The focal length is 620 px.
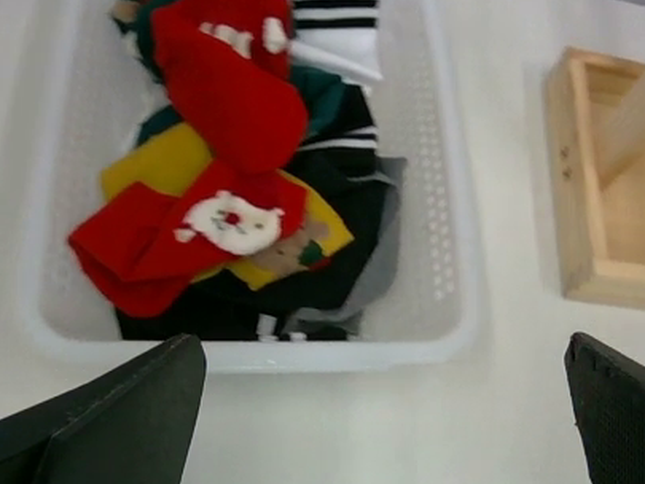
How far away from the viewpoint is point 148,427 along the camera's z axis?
11.8cm

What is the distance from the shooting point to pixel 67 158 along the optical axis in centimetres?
39.4

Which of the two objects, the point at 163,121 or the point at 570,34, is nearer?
the point at 163,121

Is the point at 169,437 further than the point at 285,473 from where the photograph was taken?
No

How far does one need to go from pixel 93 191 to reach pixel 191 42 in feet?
0.397

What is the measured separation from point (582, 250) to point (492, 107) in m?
0.178

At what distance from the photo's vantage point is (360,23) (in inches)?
21.24

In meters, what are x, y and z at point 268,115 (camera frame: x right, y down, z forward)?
(-0.035, -0.084, 0.421)

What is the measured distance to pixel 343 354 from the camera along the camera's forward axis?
1.144 feet

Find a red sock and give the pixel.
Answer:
(137, 249)

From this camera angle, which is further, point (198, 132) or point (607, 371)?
point (198, 132)

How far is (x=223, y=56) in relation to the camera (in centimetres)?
43.4

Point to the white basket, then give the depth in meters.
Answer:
(449, 206), 0.408 meters

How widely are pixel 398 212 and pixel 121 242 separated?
198 millimetres

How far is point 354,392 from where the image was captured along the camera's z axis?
444 millimetres

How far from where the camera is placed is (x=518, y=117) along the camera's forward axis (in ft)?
1.930

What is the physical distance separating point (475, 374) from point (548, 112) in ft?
0.911

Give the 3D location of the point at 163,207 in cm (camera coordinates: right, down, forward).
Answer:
(-10.2, -2.2, 41.2)

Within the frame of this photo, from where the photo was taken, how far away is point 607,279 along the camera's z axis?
0.466 metres
